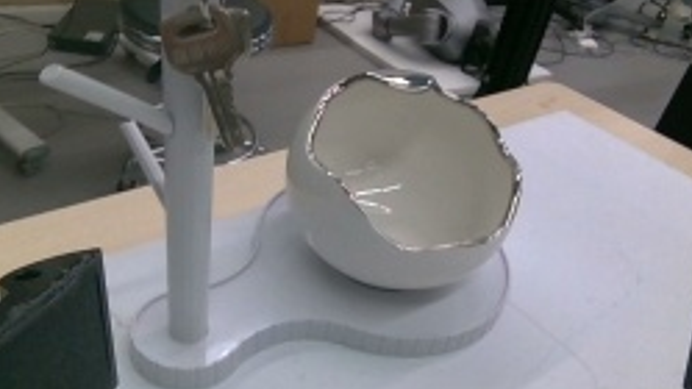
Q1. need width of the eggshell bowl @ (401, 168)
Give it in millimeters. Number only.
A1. 123

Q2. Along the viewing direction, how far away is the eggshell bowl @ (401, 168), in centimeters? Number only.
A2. 39.5

